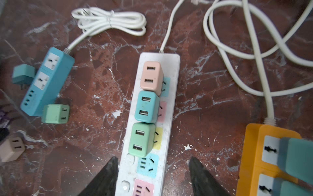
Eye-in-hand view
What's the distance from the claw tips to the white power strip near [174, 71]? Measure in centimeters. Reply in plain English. 14.8cm from the fingertips.
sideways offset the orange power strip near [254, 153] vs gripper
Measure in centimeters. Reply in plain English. Approximately 14.8cm right.
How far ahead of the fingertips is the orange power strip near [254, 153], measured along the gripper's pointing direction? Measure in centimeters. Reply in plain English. I'd say 4.6cm.
